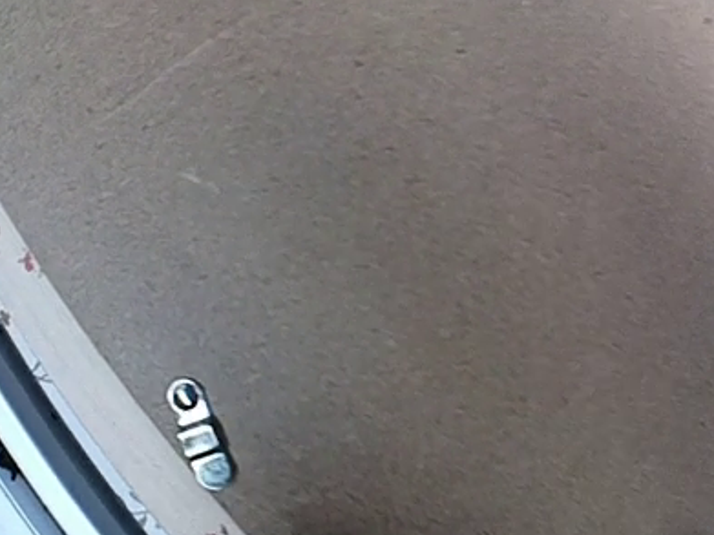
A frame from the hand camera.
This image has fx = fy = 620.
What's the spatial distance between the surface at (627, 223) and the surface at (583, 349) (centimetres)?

2.9 cm

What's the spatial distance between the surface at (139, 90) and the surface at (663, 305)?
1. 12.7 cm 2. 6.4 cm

1.

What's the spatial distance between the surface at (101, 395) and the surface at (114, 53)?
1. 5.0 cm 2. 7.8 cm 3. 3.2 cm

2.

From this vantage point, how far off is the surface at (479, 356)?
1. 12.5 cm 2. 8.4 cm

1.

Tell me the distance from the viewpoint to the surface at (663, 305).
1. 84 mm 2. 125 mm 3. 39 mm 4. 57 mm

2.

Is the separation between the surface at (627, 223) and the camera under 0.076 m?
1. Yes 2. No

2.

